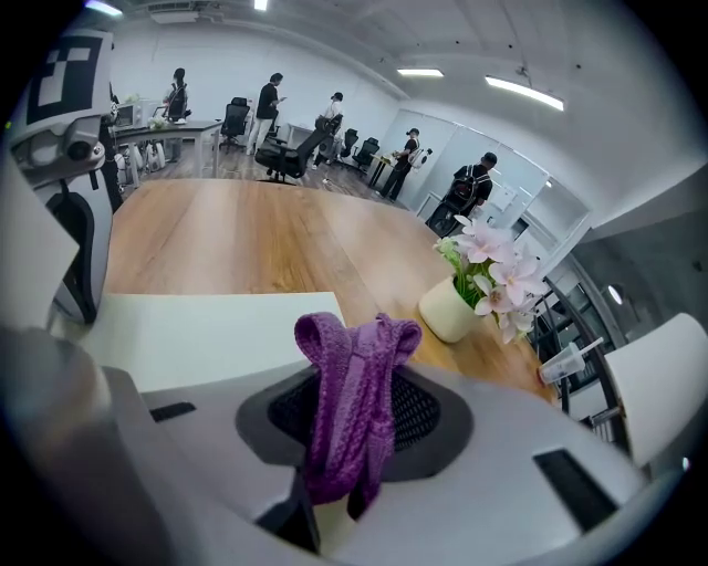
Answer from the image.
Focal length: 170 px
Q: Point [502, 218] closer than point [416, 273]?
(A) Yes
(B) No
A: B
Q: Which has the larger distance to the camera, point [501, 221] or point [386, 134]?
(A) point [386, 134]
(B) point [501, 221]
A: A
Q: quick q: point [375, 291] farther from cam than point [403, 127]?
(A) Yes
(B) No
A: B
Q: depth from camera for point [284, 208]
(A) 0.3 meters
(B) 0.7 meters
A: A
